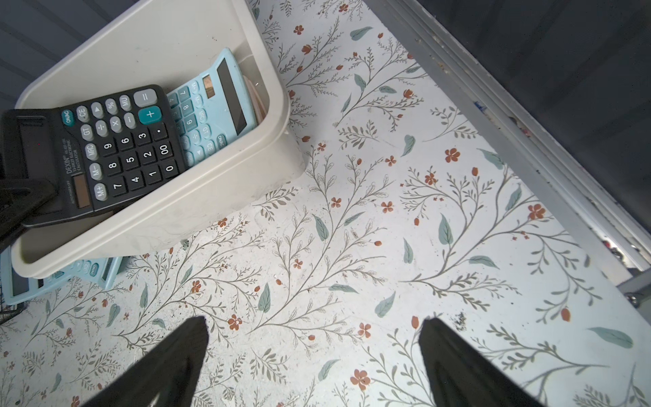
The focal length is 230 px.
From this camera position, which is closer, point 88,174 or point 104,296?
point 88,174

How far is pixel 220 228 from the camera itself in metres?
0.334

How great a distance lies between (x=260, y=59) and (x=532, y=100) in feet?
1.096

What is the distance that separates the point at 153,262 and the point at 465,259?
1.400ft

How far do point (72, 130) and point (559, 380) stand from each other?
54.4 centimetres

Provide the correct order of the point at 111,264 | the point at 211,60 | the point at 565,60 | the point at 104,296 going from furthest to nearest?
the point at 104,296, the point at 111,264, the point at 211,60, the point at 565,60

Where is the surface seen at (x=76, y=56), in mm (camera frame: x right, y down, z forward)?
(-263, -146, 250)

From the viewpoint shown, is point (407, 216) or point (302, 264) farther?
point (302, 264)

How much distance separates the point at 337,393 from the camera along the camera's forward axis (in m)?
0.253

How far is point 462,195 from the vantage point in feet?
0.858

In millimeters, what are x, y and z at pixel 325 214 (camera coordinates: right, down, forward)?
(13, 19, 298)

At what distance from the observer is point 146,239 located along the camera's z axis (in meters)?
0.260

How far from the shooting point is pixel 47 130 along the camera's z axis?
0.243 meters

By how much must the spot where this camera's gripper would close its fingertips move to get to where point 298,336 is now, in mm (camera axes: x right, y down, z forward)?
(-21, 104, 181)

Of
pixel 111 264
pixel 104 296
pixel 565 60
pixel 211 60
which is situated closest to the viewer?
pixel 565 60

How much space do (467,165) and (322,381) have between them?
0.938 feet

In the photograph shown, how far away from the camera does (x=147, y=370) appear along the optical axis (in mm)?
64

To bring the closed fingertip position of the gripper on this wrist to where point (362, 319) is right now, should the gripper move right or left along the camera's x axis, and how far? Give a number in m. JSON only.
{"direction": "right", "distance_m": 0.054}

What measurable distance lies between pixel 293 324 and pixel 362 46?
368 mm

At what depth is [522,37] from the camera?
259mm

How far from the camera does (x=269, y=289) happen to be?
297 millimetres

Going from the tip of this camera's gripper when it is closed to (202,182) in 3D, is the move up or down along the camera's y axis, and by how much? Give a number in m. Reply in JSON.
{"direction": "up", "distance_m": 0.063}

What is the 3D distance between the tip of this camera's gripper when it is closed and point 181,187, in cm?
14.9

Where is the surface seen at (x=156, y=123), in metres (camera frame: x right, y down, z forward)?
(-0.182, -0.081, 0.261)

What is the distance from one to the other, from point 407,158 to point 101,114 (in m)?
0.359

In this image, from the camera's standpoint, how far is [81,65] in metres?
0.255

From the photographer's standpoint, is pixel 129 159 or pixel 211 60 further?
pixel 211 60
